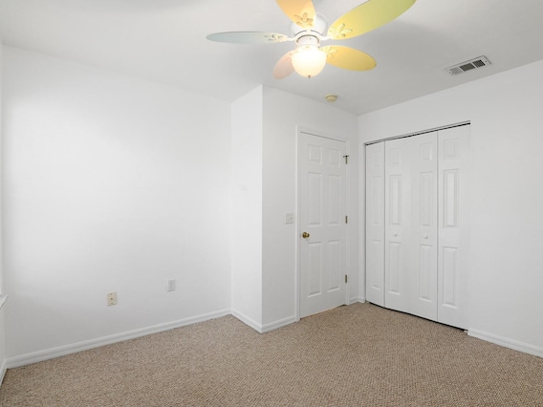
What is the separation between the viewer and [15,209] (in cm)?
237

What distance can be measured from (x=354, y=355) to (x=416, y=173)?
2018 mm

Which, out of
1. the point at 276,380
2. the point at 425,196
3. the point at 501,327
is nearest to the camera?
the point at 276,380

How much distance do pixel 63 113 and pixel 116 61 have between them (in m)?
0.61

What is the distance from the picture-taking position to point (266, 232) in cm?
300

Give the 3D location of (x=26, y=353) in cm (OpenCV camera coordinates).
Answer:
(-187, 115, 238)

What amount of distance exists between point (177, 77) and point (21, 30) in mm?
1104

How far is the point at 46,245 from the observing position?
248cm

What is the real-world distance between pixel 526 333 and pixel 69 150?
4.09 metres

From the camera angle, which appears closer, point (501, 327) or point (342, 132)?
point (501, 327)

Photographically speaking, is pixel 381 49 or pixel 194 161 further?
pixel 194 161

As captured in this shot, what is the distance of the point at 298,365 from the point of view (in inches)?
91.2

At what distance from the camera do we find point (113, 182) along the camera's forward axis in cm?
276

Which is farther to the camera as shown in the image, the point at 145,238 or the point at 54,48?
the point at 145,238

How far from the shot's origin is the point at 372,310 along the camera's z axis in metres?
3.51

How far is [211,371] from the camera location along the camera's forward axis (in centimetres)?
226

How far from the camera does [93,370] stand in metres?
2.29

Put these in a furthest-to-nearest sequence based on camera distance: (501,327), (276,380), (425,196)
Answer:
1. (425,196)
2. (501,327)
3. (276,380)

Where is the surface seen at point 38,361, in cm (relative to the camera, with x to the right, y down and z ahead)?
(-180, 123, 241)

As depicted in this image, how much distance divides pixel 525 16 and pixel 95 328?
154 inches

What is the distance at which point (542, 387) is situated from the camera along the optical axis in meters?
1.99

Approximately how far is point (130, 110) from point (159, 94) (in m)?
0.33

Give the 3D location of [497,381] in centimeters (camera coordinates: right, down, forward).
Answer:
(157, 124, 206)
